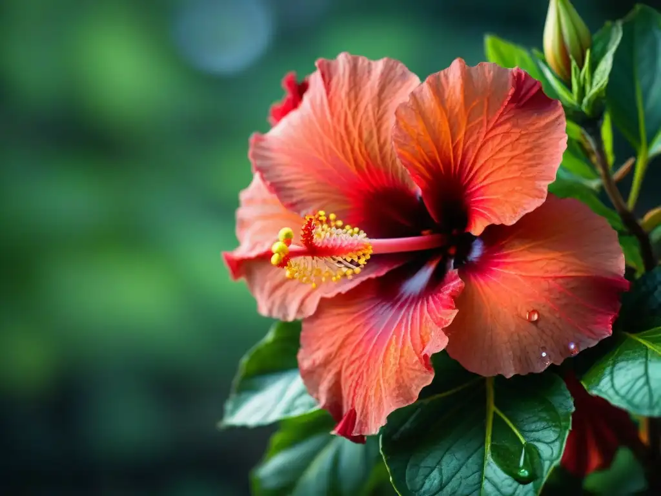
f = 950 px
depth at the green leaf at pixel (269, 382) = 31.7 centimeters
